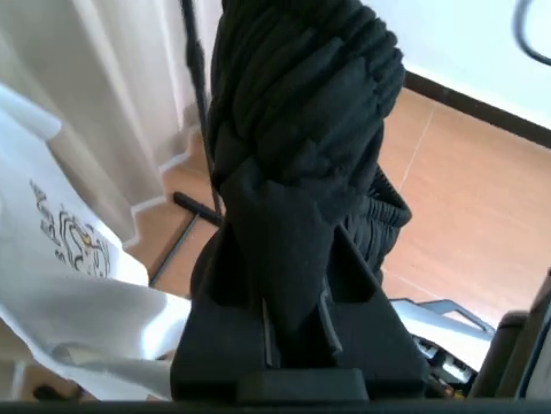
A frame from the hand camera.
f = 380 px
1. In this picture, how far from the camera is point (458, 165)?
1.58 meters
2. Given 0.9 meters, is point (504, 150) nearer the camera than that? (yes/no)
No
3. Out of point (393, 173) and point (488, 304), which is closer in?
Point (488, 304)
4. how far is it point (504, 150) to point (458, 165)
0.22 meters
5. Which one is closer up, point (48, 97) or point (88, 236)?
Point (88, 236)
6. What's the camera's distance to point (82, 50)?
0.70 meters
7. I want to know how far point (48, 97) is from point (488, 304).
1.46 meters
